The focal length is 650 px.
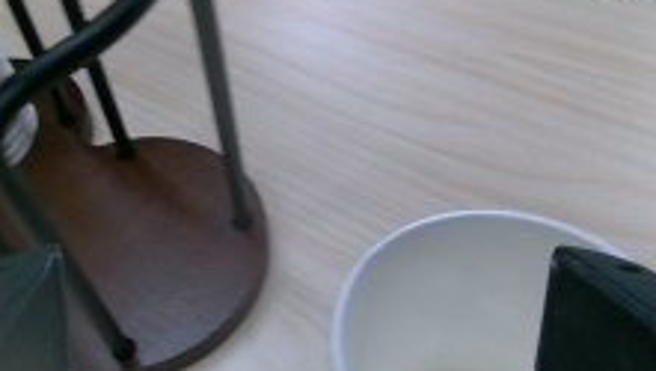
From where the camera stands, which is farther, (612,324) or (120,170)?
(120,170)

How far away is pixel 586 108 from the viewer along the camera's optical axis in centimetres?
28.5

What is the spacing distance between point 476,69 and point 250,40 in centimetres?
10.7

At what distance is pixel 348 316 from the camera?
139 mm

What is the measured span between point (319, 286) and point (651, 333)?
0.16 meters

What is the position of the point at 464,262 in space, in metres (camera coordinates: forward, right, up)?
(0.165, 0.033, -0.020)

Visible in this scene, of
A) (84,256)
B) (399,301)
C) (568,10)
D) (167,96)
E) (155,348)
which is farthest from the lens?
(568,10)

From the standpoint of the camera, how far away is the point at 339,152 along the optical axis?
274 mm

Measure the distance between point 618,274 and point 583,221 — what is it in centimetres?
16.7

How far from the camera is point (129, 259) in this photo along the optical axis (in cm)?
22.8

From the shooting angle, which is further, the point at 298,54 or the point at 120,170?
the point at 298,54

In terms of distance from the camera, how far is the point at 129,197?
24.7cm

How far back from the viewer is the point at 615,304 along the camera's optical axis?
0.09 meters

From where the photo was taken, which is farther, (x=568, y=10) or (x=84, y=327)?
(x=568, y=10)

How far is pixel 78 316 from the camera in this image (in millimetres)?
214

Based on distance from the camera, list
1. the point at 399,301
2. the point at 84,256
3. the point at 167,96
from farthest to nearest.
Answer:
the point at 167,96 > the point at 84,256 > the point at 399,301

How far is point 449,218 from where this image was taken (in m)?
0.15

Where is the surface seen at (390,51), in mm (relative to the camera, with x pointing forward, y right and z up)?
(313, 28, 61)

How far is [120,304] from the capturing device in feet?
0.71

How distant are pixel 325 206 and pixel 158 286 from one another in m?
0.07

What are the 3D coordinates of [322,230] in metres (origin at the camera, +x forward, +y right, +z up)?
(0.249, -0.003, -0.017)

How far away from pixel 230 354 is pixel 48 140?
12.8 centimetres

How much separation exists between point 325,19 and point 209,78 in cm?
16.3
